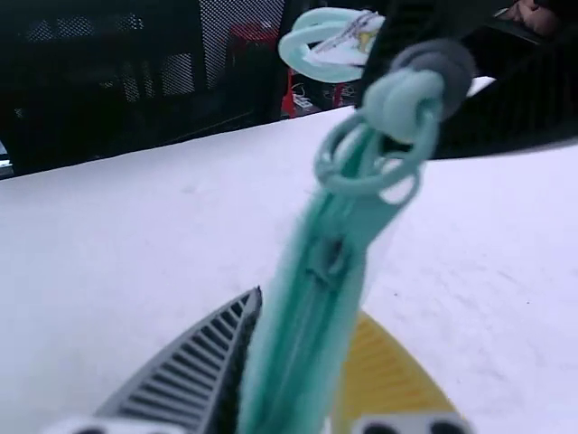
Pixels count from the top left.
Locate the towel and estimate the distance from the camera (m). I can't tell, because I don't see any towel.
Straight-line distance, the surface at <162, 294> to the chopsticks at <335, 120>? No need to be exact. I don't see the chopsticks anywhere in the frame.
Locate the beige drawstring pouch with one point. The camera can't see the beige drawstring pouch from here.
